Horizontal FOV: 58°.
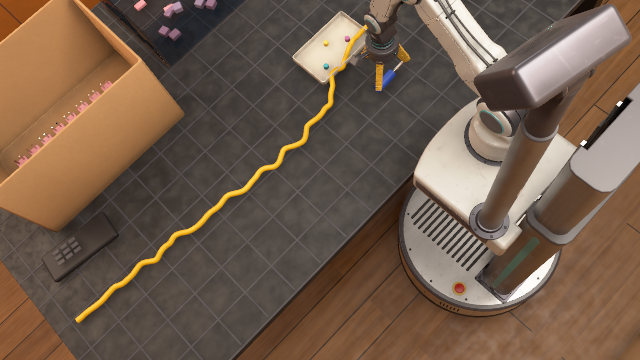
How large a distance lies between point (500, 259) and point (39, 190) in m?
1.27

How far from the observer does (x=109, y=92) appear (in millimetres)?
1464

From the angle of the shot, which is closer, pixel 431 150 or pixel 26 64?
pixel 431 150

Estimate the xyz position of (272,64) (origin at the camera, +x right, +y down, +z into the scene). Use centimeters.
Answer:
(-14.9, -36.2, 179.2)

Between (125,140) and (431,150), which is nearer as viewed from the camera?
(431,150)

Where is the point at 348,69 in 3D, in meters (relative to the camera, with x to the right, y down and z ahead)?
(0.087, -0.338, 1.750)

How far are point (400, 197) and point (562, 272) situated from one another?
2.226 feet

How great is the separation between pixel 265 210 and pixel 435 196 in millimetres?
506

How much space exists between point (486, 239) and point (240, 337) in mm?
691

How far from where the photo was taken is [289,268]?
156.6 cm

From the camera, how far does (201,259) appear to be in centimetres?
160.8

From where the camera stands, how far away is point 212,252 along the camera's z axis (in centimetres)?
161.1

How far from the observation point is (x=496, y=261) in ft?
5.52

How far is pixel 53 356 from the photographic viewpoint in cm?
233.0

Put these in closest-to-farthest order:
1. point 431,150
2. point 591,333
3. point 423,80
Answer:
1. point 431,150
2. point 423,80
3. point 591,333

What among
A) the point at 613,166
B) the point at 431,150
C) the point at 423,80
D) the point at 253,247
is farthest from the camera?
the point at 423,80

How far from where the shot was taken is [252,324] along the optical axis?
1528 mm

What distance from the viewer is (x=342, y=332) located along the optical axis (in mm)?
2210

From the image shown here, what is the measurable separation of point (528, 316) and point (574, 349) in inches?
7.46

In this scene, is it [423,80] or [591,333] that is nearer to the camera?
[423,80]

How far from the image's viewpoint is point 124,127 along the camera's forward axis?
62.88 inches

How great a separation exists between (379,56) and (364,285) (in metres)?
1.06

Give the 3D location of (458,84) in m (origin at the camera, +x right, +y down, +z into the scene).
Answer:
(0.407, -0.281, 1.684)
